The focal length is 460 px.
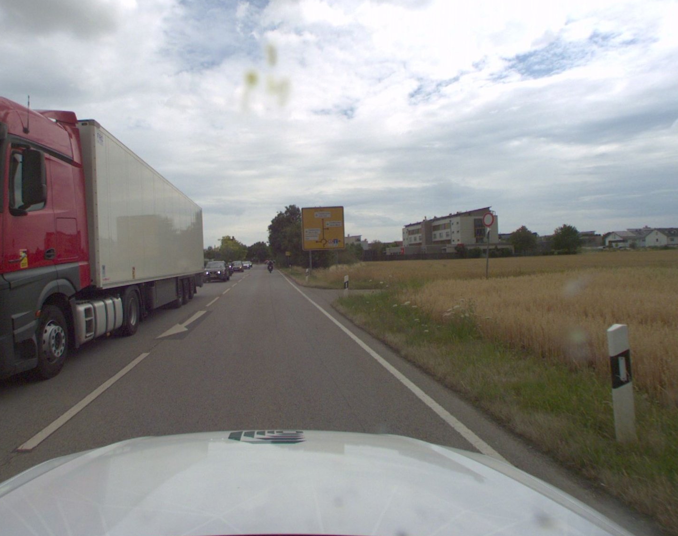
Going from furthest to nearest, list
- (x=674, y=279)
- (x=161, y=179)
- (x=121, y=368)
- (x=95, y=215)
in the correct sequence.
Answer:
1. (x=674, y=279)
2. (x=161, y=179)
3. (x=95, y=215)
4. (x=121, y=368)

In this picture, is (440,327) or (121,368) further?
(440,327)

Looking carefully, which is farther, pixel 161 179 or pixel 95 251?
pixel 161 179

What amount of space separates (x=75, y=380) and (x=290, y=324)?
5.75 metres

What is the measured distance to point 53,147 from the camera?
5.95 m

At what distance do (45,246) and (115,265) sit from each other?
2.56 m

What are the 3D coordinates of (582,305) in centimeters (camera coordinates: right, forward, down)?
(407, 879, 64)

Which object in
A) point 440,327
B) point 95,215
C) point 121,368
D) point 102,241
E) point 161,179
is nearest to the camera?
point 121,368

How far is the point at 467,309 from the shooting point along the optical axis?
33.0ft

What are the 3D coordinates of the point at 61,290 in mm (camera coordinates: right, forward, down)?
(-3920, 5857, 322)

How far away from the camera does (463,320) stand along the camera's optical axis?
8.76 m

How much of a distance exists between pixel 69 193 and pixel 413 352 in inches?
228

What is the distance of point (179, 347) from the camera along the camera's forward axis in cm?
773

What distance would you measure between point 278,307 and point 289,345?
673cm

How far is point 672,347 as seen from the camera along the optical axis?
5.37 meters

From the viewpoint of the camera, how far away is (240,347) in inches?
305

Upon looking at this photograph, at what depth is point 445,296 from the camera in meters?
12.5

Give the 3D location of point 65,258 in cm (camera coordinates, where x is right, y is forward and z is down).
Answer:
(-399, 606, -12)

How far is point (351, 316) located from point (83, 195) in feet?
23.4

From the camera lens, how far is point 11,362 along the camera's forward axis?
5004 mm

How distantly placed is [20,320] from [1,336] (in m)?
0.27

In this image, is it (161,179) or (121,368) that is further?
(161,179)

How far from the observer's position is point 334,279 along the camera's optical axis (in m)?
27.4
